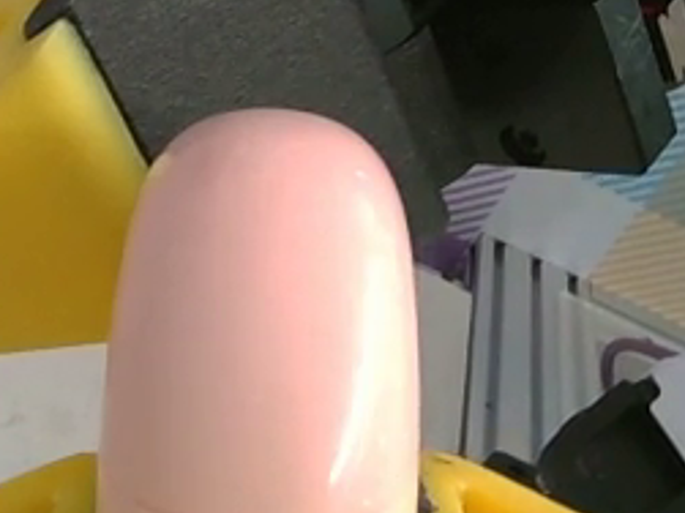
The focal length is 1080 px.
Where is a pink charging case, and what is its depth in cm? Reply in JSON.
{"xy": [260, 369], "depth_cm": 6.1}
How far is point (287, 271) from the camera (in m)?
0.06
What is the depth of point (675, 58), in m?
0.13
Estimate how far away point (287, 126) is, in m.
0.07
